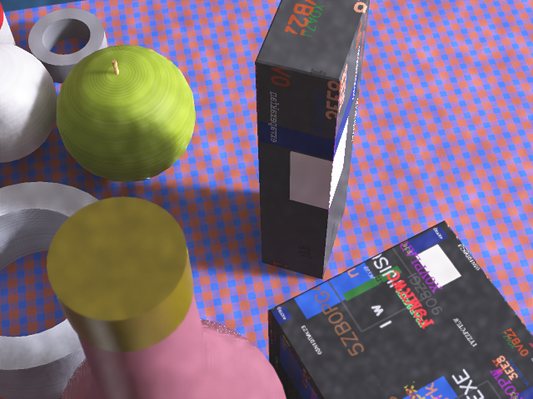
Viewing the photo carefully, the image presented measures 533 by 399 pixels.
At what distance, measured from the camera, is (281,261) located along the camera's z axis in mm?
521

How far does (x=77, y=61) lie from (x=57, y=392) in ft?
0.72

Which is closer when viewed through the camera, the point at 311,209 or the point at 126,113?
the point at 311,209

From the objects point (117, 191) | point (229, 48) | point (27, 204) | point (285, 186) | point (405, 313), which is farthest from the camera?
point (229, 48)

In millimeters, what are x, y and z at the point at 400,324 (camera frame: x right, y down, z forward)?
(46, 43, 309)

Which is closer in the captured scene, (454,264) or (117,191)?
(454,264)

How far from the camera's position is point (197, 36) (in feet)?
2.05

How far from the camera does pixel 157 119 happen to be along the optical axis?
50.9 cm

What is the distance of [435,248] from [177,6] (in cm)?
37.2

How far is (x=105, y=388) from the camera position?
0.746ft

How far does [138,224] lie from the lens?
197 millimetres

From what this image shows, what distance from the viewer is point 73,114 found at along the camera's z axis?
51.0 centimetres

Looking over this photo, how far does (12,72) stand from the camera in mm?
521

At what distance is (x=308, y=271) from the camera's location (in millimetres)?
521

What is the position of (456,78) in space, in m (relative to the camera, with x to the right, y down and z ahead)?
(0.127, -0.081, 0.602)

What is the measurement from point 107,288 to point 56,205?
31.9cm
